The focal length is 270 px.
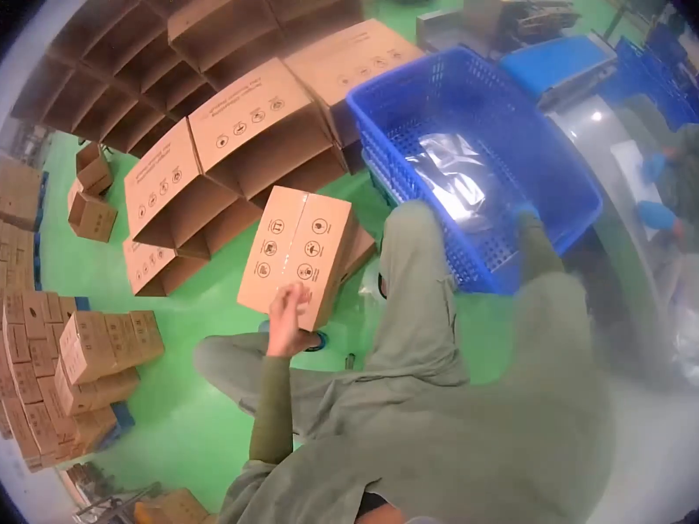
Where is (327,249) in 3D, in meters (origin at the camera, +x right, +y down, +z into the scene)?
(-0.059, -0.032, 0.720)

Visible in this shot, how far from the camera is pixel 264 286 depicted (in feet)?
2.420

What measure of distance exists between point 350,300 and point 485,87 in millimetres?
908

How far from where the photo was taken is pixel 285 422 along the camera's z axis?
1.328 feet

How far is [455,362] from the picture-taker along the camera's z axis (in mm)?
518

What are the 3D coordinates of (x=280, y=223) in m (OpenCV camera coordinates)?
(-0.194, -0.109, 0.739)

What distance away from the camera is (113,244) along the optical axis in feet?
4.728

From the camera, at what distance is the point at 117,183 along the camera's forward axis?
1.210 m

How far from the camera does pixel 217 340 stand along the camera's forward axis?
0.563 metres

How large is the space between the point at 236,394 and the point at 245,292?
312 mm

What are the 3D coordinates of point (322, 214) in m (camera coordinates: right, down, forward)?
(-0.074, -0.130, 0.727)

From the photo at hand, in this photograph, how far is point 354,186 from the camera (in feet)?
4.303

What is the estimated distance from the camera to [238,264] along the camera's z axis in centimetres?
116.9

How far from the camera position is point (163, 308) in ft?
3.926

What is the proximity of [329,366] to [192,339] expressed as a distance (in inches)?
27.57
